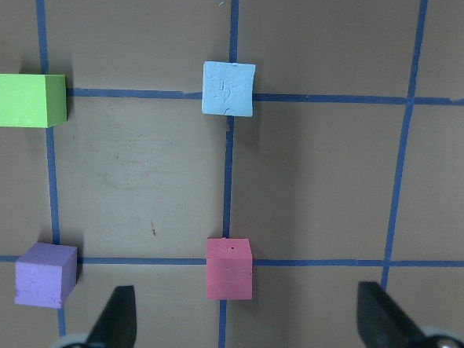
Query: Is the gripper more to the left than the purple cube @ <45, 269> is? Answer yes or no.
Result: No.
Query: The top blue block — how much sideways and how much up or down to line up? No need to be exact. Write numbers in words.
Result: Zero centimetres to the left / twelve centimetres up.
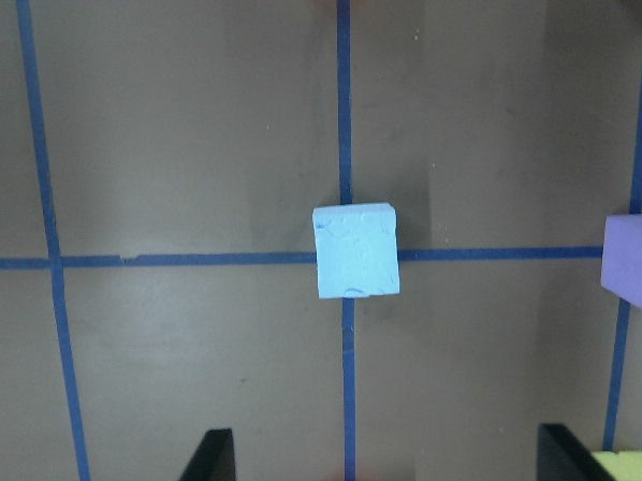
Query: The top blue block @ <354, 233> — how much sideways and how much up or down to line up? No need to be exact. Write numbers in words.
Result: One centimetre to the left / five centimetres up.
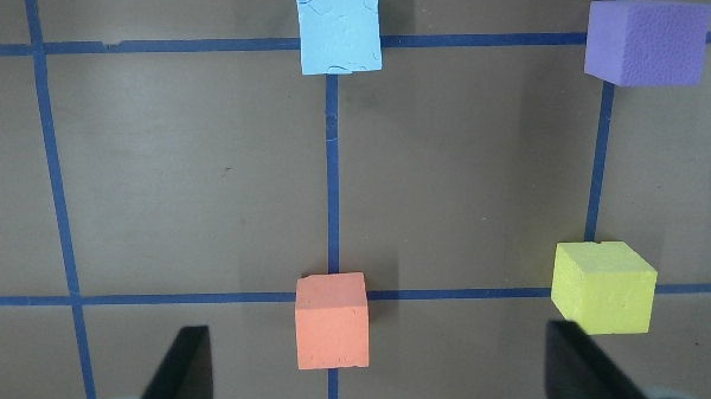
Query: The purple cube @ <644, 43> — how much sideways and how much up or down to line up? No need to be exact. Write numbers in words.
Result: Twenty-one centimetres to the right / ten centimetres up.
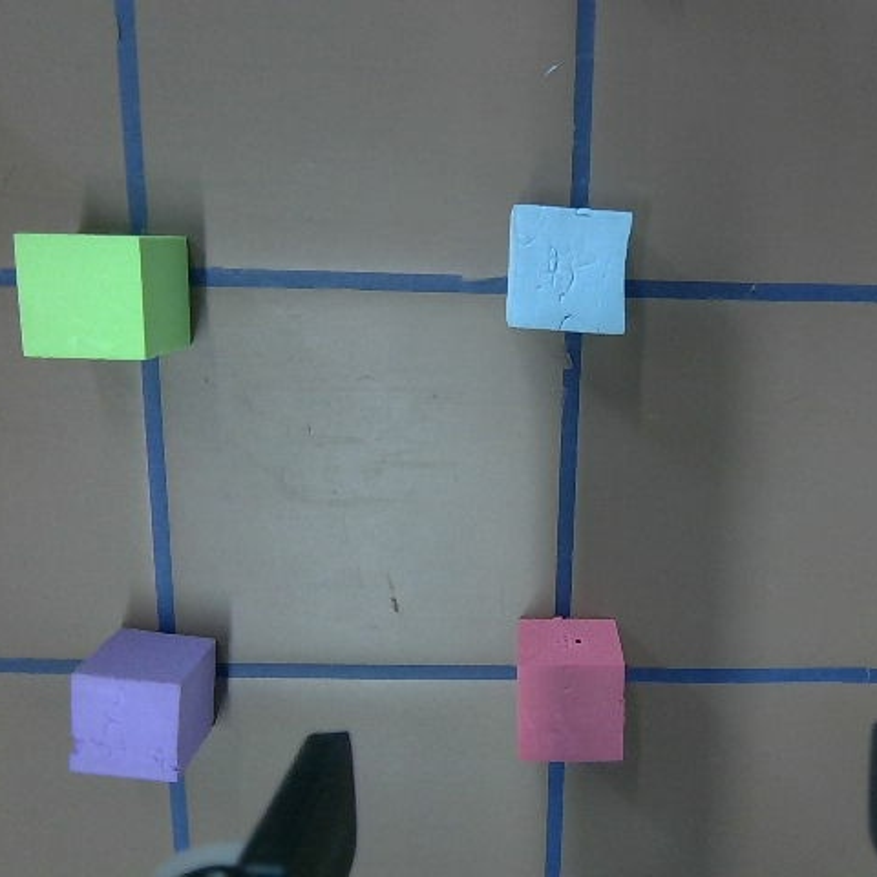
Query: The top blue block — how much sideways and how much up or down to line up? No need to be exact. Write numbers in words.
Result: Zero centimetres to the left / eleven centimetres up.
